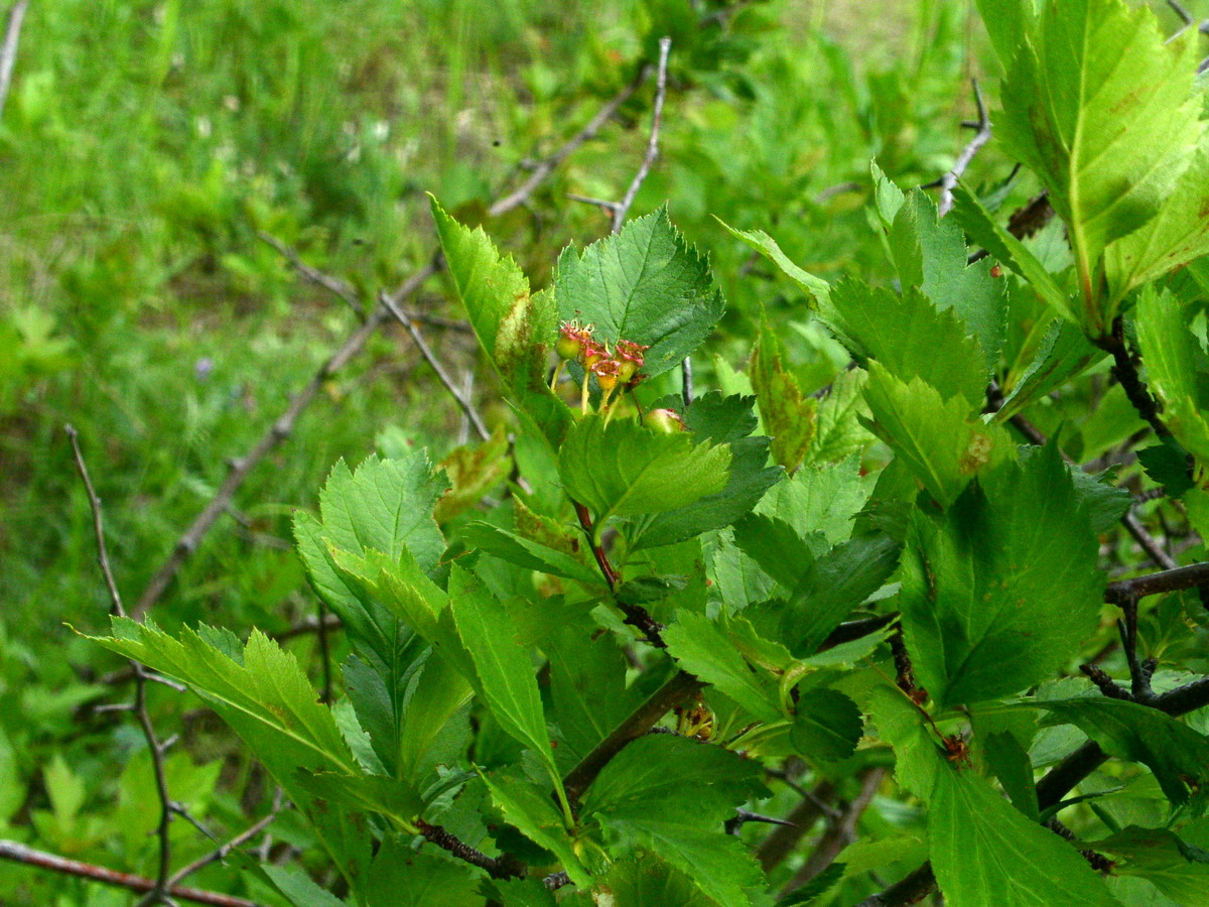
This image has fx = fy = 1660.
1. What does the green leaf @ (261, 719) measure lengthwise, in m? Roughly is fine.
0.07m
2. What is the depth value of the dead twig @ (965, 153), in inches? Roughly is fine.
20in
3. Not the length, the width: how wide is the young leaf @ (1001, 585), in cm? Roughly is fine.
4cm
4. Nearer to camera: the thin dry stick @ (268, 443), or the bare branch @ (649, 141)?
the bare branch
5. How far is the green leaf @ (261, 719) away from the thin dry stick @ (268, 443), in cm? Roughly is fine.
45cm
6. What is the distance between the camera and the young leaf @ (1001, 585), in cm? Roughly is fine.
33cm
